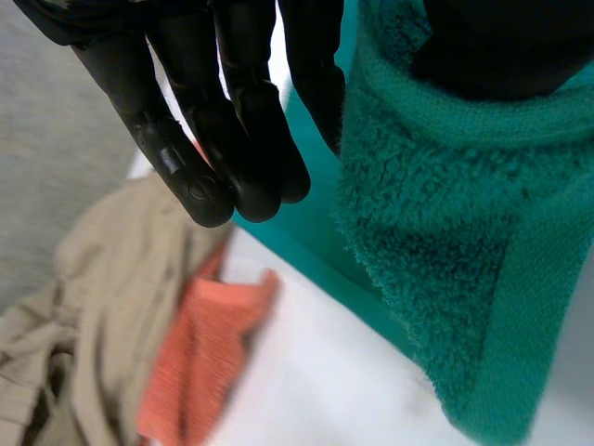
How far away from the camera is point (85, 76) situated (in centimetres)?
53.1

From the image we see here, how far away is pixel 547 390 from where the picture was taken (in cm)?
13.5
